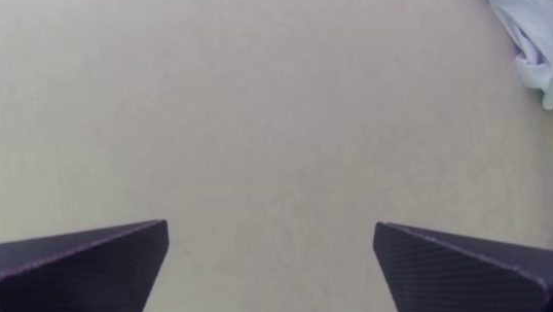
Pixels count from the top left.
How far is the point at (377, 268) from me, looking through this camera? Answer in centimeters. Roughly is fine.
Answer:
31cm
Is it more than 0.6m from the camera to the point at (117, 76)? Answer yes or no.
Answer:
No
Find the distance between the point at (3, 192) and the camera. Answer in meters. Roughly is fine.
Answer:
0.22m
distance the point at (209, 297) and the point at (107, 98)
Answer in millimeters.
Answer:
178mm
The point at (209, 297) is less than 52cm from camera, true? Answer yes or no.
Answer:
Yes
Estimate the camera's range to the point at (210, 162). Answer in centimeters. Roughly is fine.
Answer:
28cm
